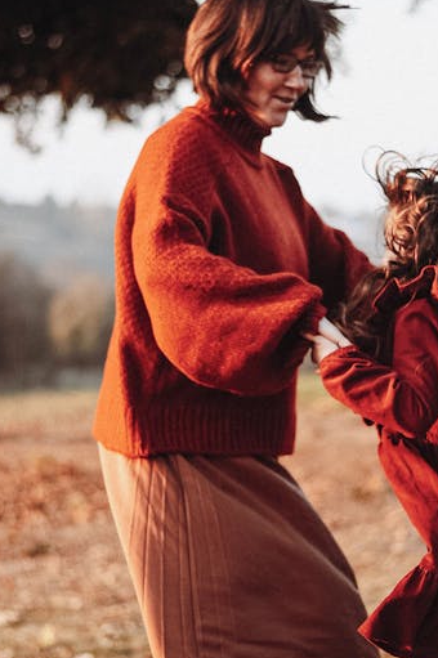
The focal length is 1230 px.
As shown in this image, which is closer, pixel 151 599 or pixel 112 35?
pixel 151 599

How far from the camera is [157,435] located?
10.7 ft

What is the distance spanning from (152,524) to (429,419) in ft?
2.71

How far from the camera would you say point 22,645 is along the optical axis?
21.4ft

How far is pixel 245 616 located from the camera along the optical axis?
3.16 m

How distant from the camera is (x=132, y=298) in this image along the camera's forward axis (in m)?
3.24

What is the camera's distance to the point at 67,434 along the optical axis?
14.0m

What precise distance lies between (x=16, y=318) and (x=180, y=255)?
2187 centimetres

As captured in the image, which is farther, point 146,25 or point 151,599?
point 146,25

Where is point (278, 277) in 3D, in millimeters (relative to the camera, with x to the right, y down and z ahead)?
(146, -125, 2992)

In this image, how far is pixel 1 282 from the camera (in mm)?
24618

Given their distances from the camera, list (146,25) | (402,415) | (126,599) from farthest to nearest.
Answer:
(146,25), (126,599), (402,415)

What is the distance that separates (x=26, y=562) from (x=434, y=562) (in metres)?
5.94

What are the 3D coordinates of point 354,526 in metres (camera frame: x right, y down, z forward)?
(0.97, 1.41, 8.76)

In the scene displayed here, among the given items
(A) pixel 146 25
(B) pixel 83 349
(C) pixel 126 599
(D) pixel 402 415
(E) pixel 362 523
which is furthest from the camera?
(B) pixel 83 349

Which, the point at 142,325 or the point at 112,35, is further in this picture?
the point at 112,35

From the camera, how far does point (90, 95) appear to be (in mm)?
12466

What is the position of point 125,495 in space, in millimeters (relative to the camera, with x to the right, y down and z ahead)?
(-251, 449, 3332)

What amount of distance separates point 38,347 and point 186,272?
22.0m

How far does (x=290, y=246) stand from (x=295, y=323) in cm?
51

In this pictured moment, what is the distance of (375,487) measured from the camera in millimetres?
9743

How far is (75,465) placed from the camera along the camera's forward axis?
11476mm

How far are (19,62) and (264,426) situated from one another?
9.71 meters
